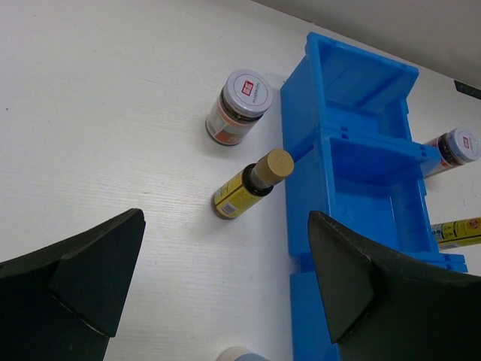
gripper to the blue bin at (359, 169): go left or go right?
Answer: The answer is right.
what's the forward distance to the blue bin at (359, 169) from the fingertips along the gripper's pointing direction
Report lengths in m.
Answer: 0.221 m ahead.
